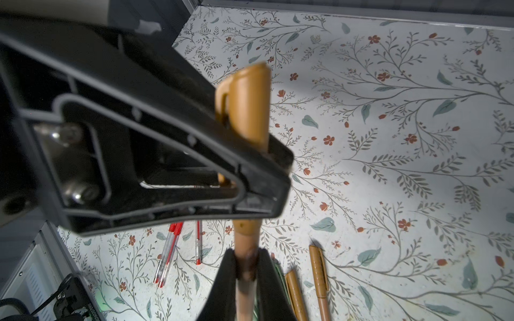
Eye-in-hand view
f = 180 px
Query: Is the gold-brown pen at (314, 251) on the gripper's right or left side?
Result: right
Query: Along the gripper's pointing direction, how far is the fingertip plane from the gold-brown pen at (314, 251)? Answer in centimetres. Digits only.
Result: 10.7
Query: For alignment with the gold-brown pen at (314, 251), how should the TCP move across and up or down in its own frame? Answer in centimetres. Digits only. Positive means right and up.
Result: [9.0, -13.1]
